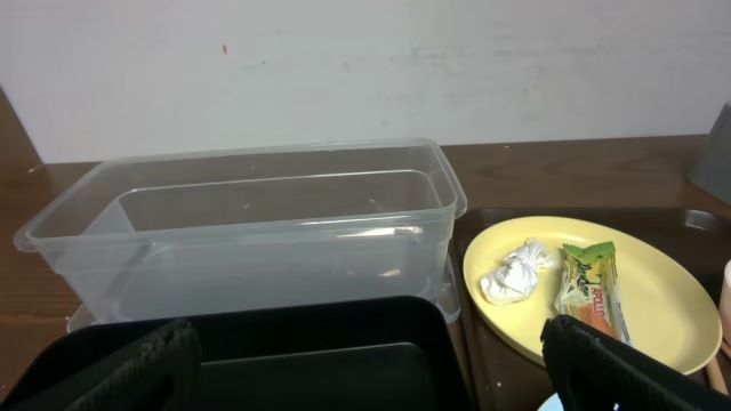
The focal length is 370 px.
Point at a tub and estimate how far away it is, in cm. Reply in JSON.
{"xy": [252, 228], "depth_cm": 25.5}
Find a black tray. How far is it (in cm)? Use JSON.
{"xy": [308, 354], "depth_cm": 27.8}
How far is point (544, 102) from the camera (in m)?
0.569
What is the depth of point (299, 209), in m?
0.397
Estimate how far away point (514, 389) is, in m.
0.248
